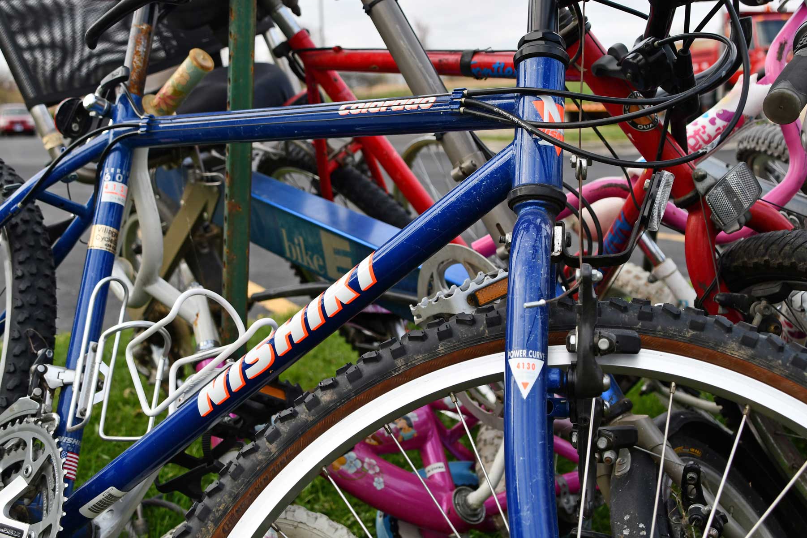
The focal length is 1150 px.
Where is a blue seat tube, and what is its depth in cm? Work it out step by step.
Pixel: (92, 276)
Opposite edges: (65, 494), (124, 104)
Apparent span = sqrt((124 - 65)**2 + (494 - 104)**2) = 394 px
True span ~ 45.6 cm
Depth = focal length * true span / apparent span = 1150 * 45.6 / 394 = 133.1 cm
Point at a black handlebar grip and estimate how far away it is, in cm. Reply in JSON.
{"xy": [796, 84], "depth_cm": 102.4}
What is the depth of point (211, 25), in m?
1.783
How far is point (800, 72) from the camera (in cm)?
104.0
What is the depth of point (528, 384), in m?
0.986
